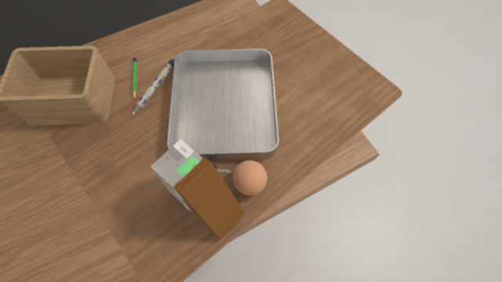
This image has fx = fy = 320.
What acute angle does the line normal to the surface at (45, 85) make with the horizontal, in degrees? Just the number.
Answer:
90
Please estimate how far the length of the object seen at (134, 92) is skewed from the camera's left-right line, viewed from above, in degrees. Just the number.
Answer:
82
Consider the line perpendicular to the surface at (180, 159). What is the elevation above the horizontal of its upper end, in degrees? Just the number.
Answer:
90
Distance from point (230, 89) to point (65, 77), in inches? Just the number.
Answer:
13.1
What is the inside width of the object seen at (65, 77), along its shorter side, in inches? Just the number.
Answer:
3.9
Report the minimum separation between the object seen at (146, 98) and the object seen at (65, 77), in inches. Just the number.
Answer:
1.9
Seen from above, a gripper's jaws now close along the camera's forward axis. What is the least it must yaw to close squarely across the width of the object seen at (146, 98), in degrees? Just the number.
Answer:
64
